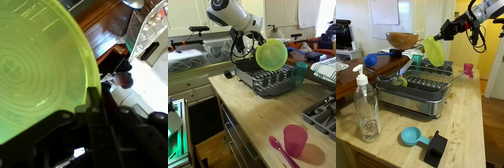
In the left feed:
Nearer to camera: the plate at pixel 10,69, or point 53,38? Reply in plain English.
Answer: From the camera's viewpoint, the closer of the plate at pixel 10,69 and point 53,38 is point 53,38.
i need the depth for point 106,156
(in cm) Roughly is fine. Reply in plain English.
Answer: Relative to the camera, point 106,156 sits at a depth of 8cm.
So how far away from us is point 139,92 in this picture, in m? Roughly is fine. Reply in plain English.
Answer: The estimated depth of point 139,92 from the camera is 3.65m.
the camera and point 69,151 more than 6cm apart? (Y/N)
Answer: Y
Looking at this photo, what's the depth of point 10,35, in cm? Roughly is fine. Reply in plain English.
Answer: In this image, the depth of point 10,35 is roughly 19cm.
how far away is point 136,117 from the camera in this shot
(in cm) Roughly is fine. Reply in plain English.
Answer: In this image, the depth of point 136,117 is roughly 12cm.
